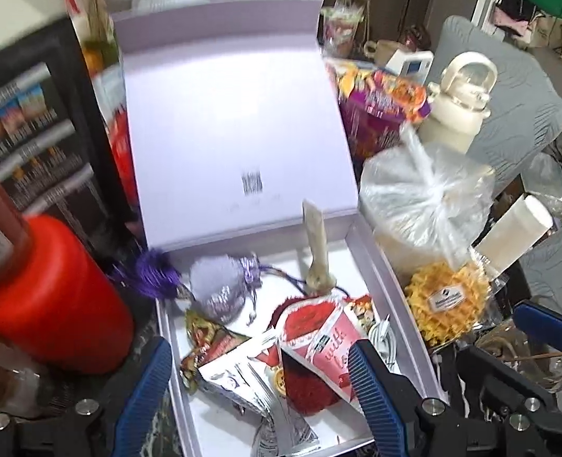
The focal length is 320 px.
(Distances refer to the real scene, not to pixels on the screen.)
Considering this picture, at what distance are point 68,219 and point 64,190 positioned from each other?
0.03 m

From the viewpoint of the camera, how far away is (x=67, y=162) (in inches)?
9.02

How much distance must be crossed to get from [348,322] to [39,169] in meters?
0.30

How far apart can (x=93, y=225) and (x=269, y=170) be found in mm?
185

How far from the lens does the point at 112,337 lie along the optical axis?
0.824 ft

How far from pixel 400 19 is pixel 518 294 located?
3028 millimetres

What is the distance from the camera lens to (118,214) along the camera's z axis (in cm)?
31.2

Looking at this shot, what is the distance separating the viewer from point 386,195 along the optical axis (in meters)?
0.31

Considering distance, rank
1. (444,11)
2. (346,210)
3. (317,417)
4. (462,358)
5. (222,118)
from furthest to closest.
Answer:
(444,11)
(346,210)
(222,118)
(317,417)
(462,358)

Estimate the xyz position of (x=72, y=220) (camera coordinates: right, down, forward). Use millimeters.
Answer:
(-194, -12, 256)

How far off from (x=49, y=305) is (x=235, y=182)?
20.3cm

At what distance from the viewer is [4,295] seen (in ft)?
0.51

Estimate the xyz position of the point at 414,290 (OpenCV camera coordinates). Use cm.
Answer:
(14.2, 6.3, 31.7)

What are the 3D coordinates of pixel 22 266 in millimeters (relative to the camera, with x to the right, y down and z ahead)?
(-173, 21, 164)

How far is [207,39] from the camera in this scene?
311mm

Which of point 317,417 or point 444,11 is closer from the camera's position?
point 317,417

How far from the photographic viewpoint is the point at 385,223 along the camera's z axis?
301 mm

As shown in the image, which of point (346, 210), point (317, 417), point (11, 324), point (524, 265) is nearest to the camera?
point (11, 324)

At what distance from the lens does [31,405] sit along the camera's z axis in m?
0.16

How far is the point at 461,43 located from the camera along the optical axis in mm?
616

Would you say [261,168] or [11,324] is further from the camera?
[261,168]

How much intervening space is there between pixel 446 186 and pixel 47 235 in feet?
1.21

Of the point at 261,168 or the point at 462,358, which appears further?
the point at 261,168
